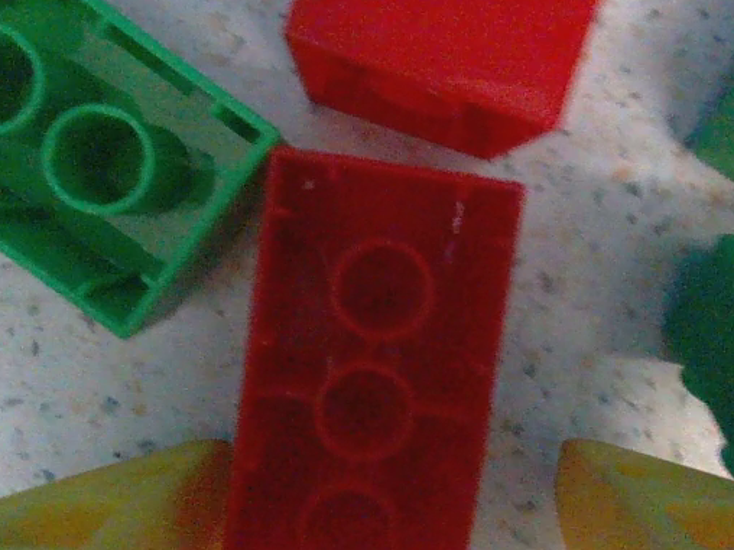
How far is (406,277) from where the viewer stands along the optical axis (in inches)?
2.97

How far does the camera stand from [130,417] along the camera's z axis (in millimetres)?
93

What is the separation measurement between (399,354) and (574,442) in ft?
0.113

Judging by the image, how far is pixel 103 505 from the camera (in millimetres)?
71

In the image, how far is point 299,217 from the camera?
0.242ft

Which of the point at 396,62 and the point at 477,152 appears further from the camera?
the point at 477,152

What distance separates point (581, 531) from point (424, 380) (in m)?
0.035

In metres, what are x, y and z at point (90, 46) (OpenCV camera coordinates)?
(-0.043, -0.035, 0.087)

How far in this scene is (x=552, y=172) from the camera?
91 millimetres

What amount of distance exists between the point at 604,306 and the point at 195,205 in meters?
0.069

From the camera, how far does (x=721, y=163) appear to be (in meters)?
0.086

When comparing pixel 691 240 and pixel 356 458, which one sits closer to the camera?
pixel 356 458

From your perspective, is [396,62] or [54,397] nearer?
[396,62]

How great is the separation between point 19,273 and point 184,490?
0.045 meters

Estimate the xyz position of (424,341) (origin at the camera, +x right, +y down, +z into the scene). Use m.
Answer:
(0.007, 0.009, 0.073)

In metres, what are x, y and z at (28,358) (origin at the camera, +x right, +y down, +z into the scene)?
(-0.055, 0.013, 0.092)

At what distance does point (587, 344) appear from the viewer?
93mm

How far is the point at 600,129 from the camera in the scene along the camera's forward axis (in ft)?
0.296

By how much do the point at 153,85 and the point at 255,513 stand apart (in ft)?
0.212

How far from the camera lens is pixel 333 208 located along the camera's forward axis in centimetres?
7.4

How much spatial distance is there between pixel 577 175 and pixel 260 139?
53 mm
